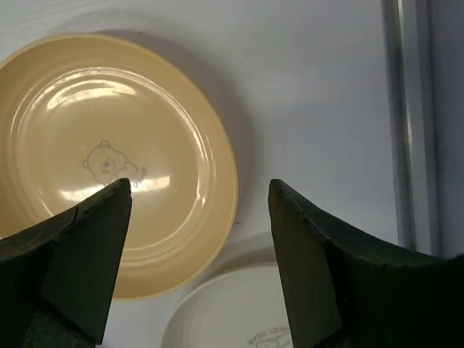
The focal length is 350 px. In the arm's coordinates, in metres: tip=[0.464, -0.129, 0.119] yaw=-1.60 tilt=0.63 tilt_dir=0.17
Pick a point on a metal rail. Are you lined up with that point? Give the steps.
Metal rail: at (401, 92)
Where the gripper would land if lowered vertically: (221, 141)
Offset right in the image ~ 0.118 m
Offset up in the image ~ 0.029 m
Image right, in the arm's axes = (cos(yaw), sin(yaw)) = (cos(-1.60), sin(-1.60)) = (-0.029, -1.000)
Image up, in the arm's axes = (-sin(yaw), cos(yaw)) = (1.000, -0.029)
Move = offset right * image right + offset up * image up = 0.118 * (-0.029, -1.000) + 0.029 * (1.000, -0.029) = (0.026, -0.119) m
Goal = tip + move = (0.464, -0.129) + (0.026, -0.119) = (0.490, -0.248) m
Distance to move = sqrt(0.026**2 + (-0.119)**2) = 0.122 m
Lined up (within 0.02 m)? 0.122 >= 0.02, so no
